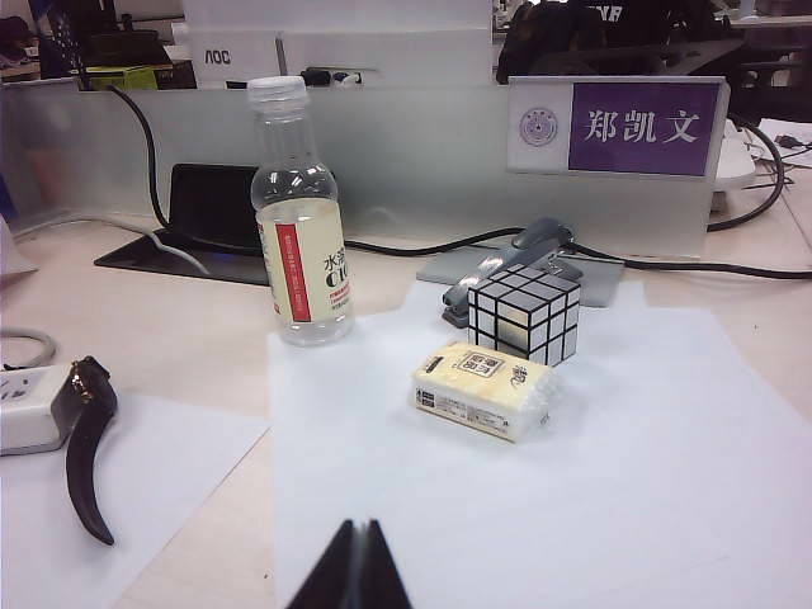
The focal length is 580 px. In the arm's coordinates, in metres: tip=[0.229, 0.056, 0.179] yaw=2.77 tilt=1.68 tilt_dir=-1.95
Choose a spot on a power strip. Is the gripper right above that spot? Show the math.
Power strip: at (26, 406)
Where the gripper would land: below the image
Offset right in the image ≈ -0.249 m
Offset up in the image ≈ 0.225 m
Image right, in the arm's axes = (cos(yaw), sin(yaw)) = (cos(2.77), sin(2.77)) = (-0.932, 0.363)
Image up, in the arm's axes = (-sin(yaw), cos(yaw)) = (-0.363, -0.932)
Move = offset right × image right + offset up × image up = -0.249 × (-0.932, 0.363) + 0.225 × (-0.363, -0.932) = (0.150, -0.300) m
Goal = tip + move = (0.229, 0.056) + (0.150, -0.300) = (0.379, -0.244) m
Length of the move = √(0.150² + (-0.300)²) = 0.335 m
Lined up (within 0.02 m)? 0.335 ≥ 0.02, so no
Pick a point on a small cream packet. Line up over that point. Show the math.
Small cream packet: at (485, 390)
Where the gripper would land: below the image
Offset right in the image ≈ 0.039 m
Offset up in the image ≈ 0.230 m
Image right, in the arm's axes = (cos(yaw), sin(yaw)) = (cos(2.77), sin(2.77)) = (-0.932, 0.363)
Image up, in the arm's axes = (-sin(yaw), cos(yaw)) = (-0.363, -0.932)
Move = offset right × image right + offset up × image up = 0.039 × (-0.932, 0.363) + 0.230 × (-0.363, -0.932) = (-0.120, -0.200) m
Goal = tip + move = (0.229, 0.056) + (-0.120, -0.200) = (0.109, -0.144) m
Length of the move = √((-0.120)² + (-0.200)²) = 0.233 m
Already lined up (within 0.02 m)? 0.233 ≥ 0.02, so no
